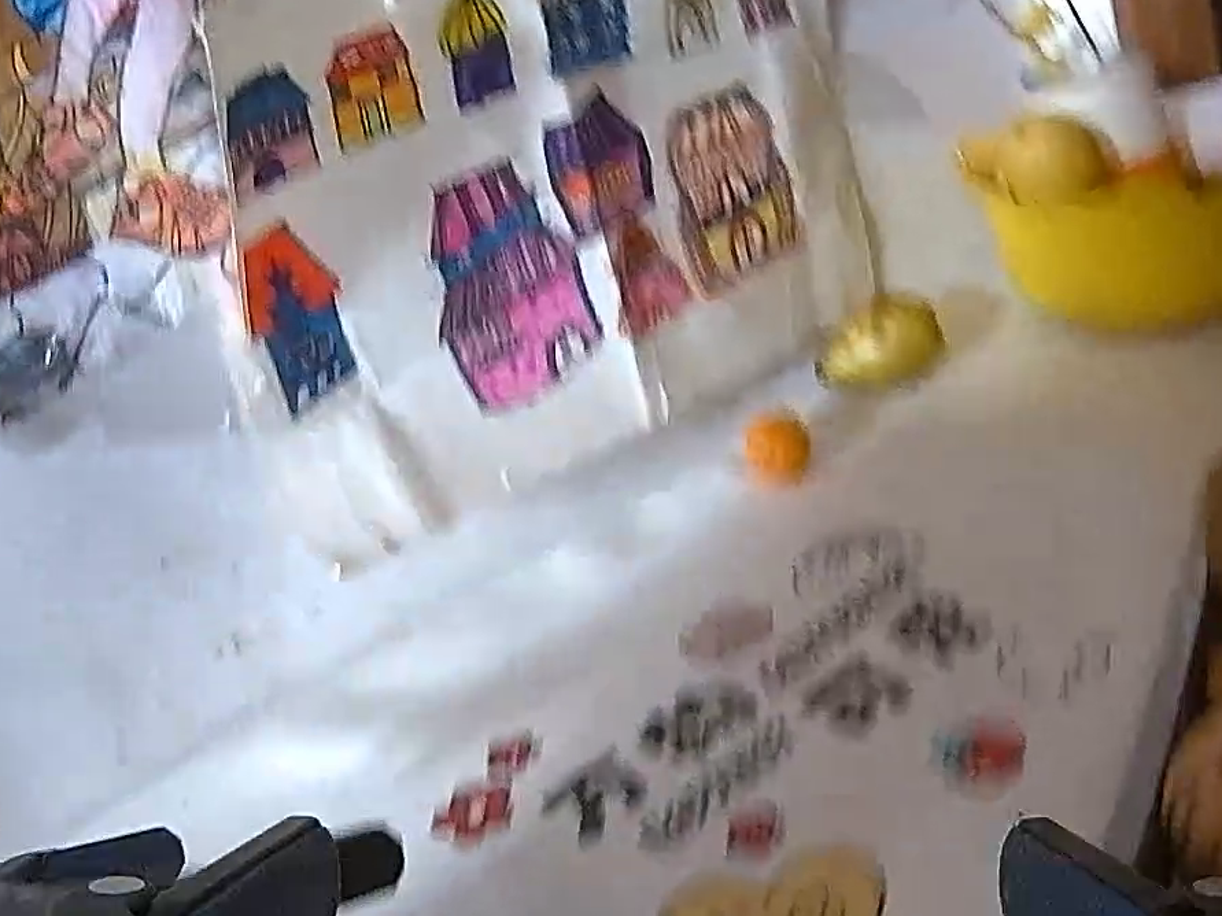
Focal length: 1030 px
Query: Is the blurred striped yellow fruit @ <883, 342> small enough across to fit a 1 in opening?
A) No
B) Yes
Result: A)
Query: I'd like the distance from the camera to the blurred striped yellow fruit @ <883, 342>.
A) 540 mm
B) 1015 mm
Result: A)
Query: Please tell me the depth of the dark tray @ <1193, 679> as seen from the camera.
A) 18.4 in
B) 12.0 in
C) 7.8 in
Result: B)
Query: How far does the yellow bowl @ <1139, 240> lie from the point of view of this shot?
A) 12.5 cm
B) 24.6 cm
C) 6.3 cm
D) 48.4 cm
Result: D)
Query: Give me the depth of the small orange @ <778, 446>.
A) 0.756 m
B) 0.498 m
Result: B)
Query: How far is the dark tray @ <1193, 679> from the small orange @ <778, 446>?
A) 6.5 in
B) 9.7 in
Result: B)
